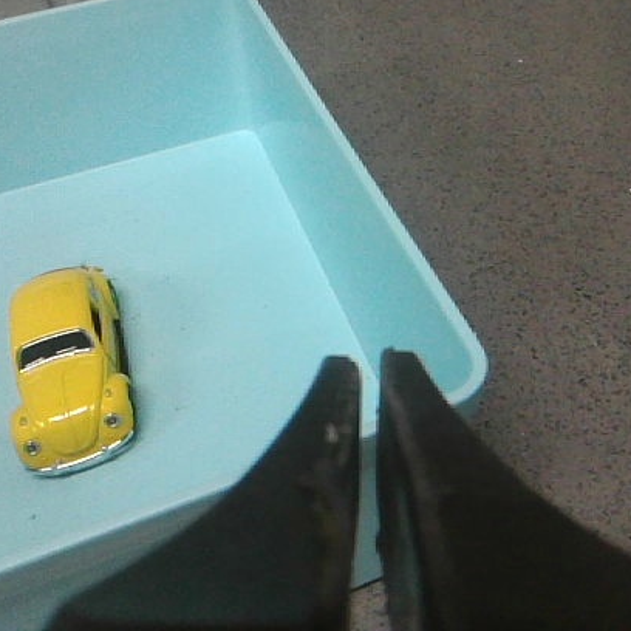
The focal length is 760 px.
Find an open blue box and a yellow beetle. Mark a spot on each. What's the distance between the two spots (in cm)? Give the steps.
Open blue box: pixel (379, 285), depth ≈ 28.9 cm
Yellow beetle: pixel (68, 392), depth ≈ 30.6 cm
Offset in the image plane ≈ 13.1 cm
Depth offset = 30.6 - 28.9 = 1.7 cm
Distance = √(offset in the image plane² + depth offset²) = √(13.1² + 1.7²) = 13.2 cm
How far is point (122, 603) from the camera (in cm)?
5.2
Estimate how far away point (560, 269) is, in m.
0.382
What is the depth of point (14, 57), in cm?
41.0
